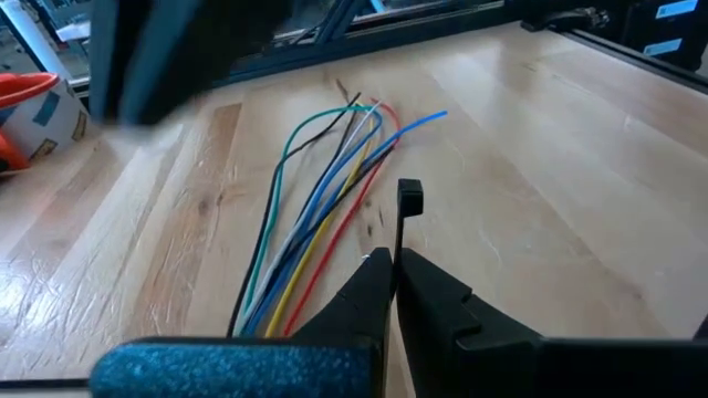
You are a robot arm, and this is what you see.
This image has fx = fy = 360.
Operator: Determine whether the surface at (290,82) or the surface at (181,211) is closer to the camera.
Options: the surface at (290,82) | the surface at (181,211)
Robot: the surface at (181,211)
Operator: Tell me the distance from the camera to the surface at (116,291).
Options: 7 in | 5 in | 10 in | 14 in
Robot: 7 in
Operator: please estimate depth for the surface at (639,306)
Round it.
Robot: 5 in
Operator: distance from camera to the surface at (572,173)?
Options: 8 in | 15 in
Robot: 8 in
Operator: How far away from the viewer does the surface at (529,86) sit?
Options: 16 in | 11 in
Robot: 11 in
